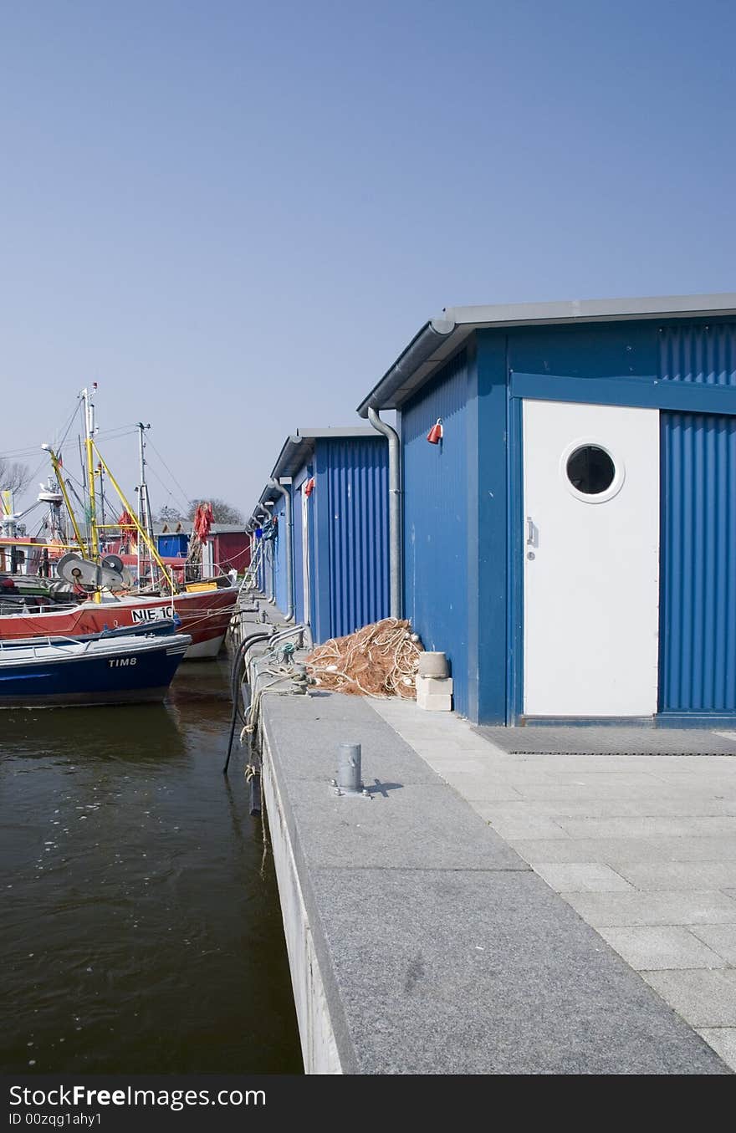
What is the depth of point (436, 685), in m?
7.703
